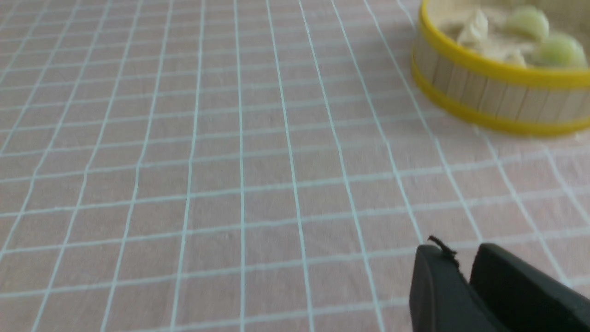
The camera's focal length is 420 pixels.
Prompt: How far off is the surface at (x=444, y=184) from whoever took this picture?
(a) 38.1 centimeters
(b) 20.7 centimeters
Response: a

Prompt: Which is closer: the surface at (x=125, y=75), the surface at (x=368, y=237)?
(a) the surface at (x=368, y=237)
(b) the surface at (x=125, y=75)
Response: a

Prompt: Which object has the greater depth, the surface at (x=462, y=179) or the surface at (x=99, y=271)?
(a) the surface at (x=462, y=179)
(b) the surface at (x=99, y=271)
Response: a

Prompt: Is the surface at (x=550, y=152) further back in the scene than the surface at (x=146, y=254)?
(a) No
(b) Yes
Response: b

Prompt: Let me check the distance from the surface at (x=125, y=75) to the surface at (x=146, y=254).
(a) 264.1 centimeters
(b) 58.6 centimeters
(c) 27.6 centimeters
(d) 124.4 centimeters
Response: c

